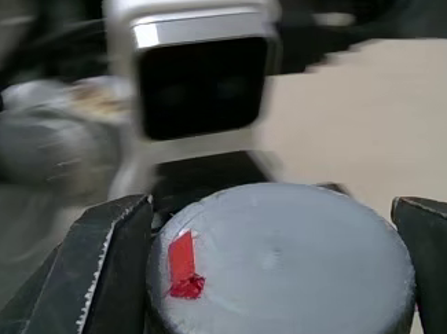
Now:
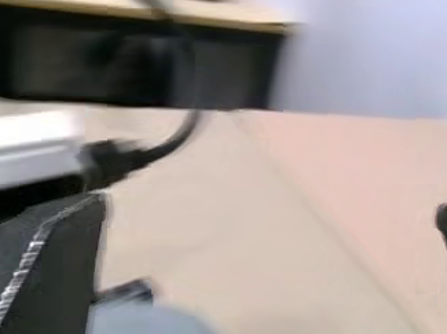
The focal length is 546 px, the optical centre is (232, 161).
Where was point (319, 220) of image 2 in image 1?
out of view
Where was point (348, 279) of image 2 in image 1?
out of view
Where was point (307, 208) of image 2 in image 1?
out of view
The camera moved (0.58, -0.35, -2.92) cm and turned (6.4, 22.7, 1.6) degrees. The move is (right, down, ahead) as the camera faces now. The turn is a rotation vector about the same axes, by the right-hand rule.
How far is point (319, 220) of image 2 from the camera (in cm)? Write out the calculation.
Same point in image 1: out of view, so can't triangulate
Estimated depth: about 47.7 cm
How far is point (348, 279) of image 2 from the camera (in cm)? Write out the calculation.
Same point in image 1: out of view, so can't triangulate
Estimated depth: about 39.9 cm
